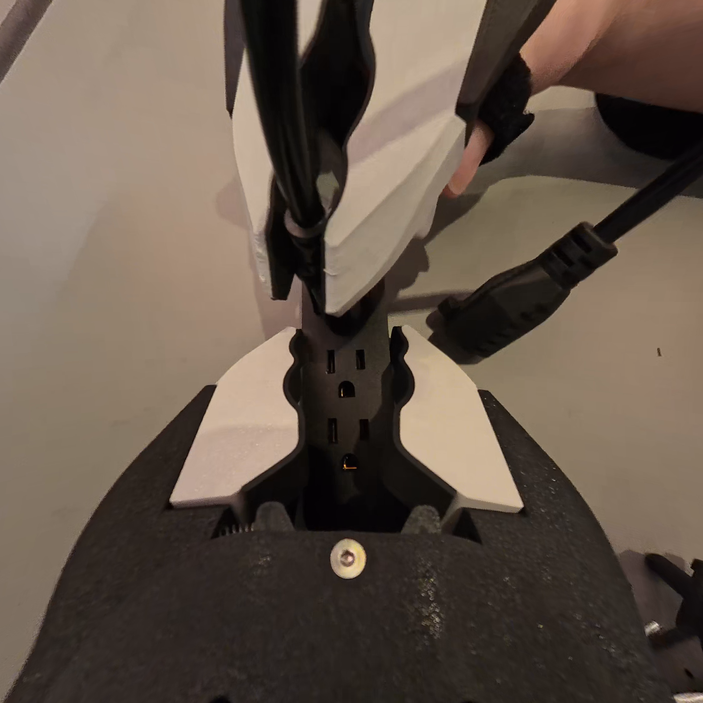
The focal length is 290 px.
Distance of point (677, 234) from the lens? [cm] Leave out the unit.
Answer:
17.2
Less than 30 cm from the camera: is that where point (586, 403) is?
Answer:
Yep.
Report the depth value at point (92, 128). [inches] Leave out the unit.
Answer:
7.2
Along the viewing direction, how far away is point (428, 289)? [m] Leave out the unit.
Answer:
0.162
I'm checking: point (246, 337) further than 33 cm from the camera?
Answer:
Nope.
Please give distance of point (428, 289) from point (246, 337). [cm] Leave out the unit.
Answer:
10.1
